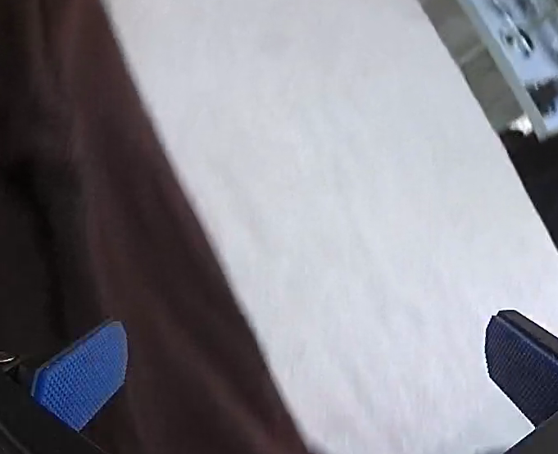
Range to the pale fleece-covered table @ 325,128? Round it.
Roughly 37 centimeters
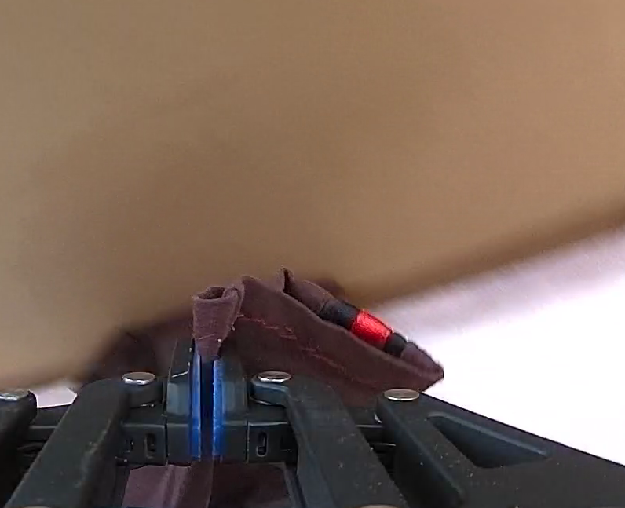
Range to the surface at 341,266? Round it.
Roughly 32 centimeters
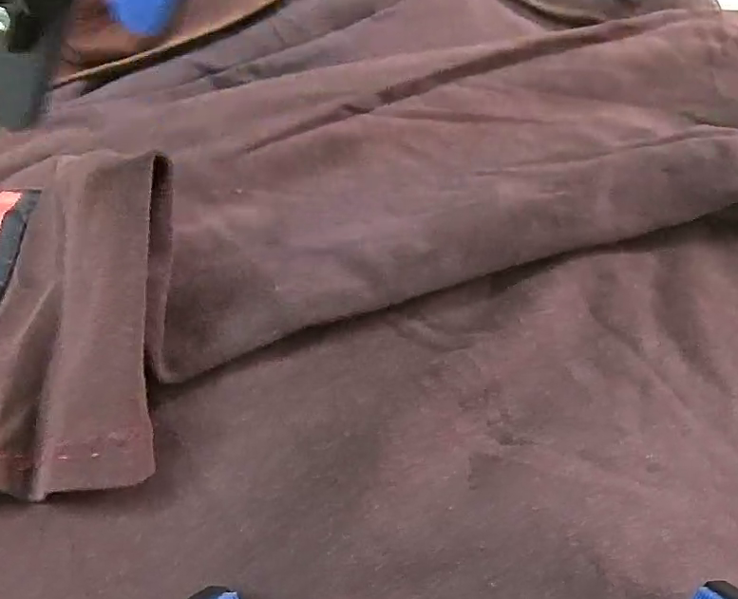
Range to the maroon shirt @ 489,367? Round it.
Roughly 17 centimeters
